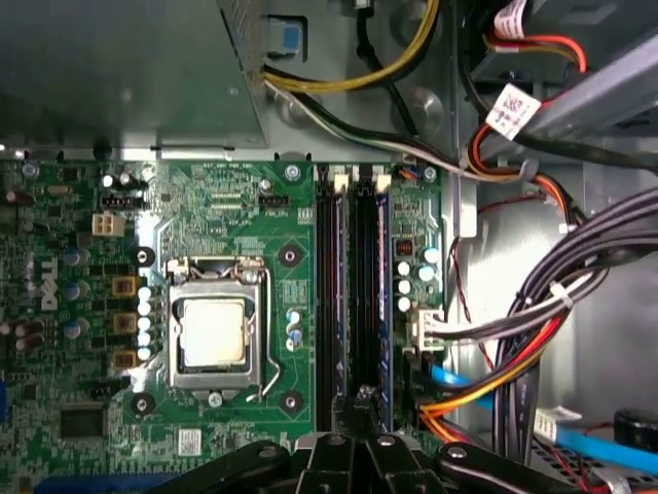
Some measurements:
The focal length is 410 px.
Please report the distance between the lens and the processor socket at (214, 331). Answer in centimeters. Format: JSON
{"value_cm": 20.3}
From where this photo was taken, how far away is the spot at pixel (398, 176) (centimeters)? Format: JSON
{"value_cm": 21.5}
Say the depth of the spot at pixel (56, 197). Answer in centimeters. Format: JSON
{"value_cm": 20.5}
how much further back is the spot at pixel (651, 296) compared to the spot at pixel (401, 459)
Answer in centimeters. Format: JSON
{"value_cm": 14.9}
